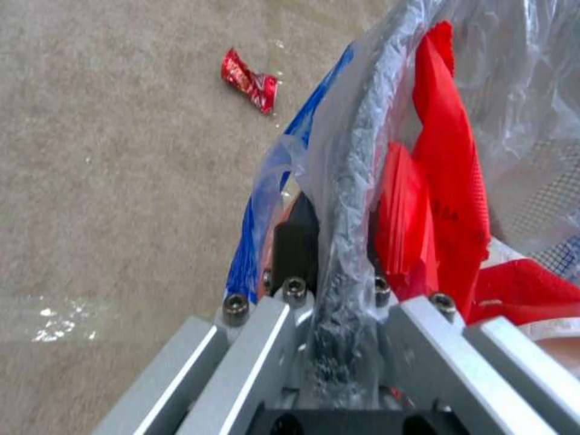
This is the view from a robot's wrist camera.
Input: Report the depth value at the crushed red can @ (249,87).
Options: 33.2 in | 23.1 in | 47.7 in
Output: 23.1 in
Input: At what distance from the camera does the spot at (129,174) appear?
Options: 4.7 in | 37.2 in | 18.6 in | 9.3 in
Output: 18.6 in
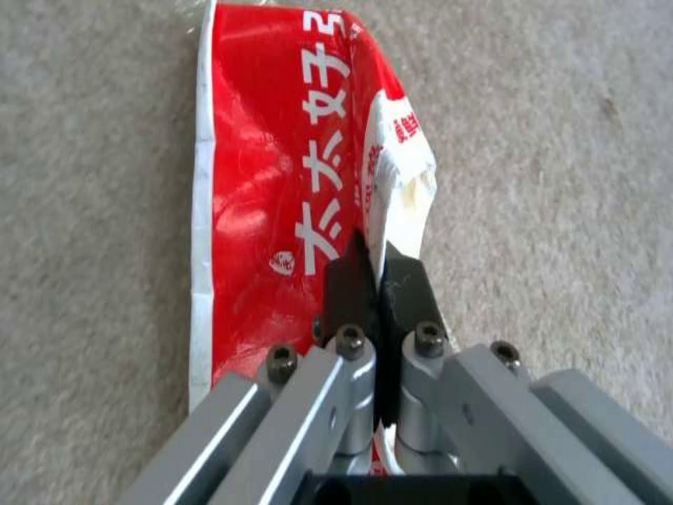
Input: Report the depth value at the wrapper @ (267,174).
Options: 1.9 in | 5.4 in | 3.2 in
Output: 5.4 in
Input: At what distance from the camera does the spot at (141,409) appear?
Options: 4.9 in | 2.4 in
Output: 4.9 in
